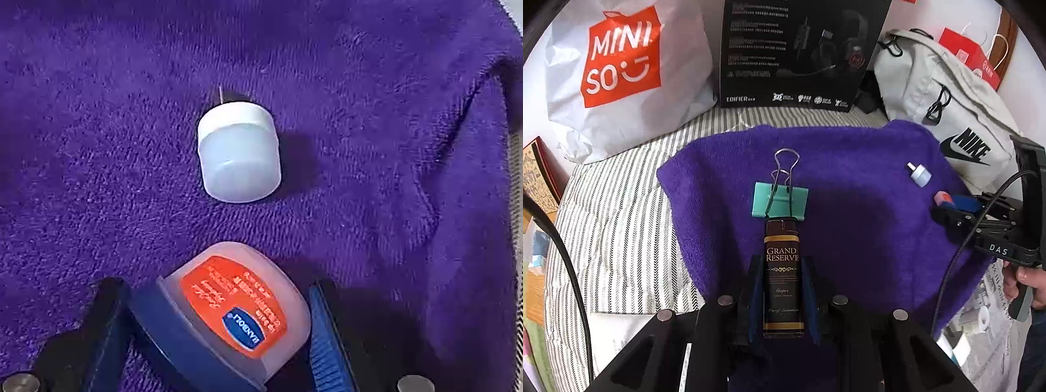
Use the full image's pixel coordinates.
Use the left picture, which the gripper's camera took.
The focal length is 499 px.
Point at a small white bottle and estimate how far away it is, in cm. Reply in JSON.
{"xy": [238, 153], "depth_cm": 13.6}
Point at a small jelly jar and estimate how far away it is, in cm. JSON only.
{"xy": [229, 334], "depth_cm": 10.2}
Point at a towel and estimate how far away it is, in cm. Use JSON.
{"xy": [48, 182], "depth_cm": 15.5}
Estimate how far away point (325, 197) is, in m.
0.148
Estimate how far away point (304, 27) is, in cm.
16.3
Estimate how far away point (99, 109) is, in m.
0.170
